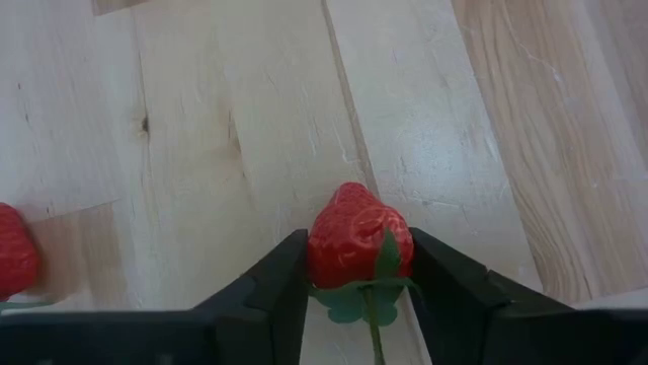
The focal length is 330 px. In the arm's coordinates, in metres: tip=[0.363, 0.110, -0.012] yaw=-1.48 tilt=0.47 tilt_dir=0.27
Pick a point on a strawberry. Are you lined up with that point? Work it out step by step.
Strawberry: pixel (356, 241)
Going straight down, the gripper lands at: (357, 240)
Gap right in the picture ≈ 0.000 m
Gap up in the picture ≈ 0.001 m
Picture right, in the arm's axes = (cos(yaw), sin(yaw)) = (cos(-1.48), sin(-1.48)) = (0.091, -0.996)
Picture up, in the arm's axes = (-sin(yaw), cos(yaw)) = (0.996, 0.091)
Move = gap right × picture right + gap up × picture up = 0.000 × (0.091, -0.996) + 0.001 × (0.996, 0.091) = (0.001, 0.000) m
New position = tip + move = (0.363, 0.110) + (0.001, 0.000) = (0.364, 0.110) m
Distance to move = √(0.001² + 0.000²) = 0.001 m
Lined up (within 0.02 m)? 0.001 < 0.02, so yes
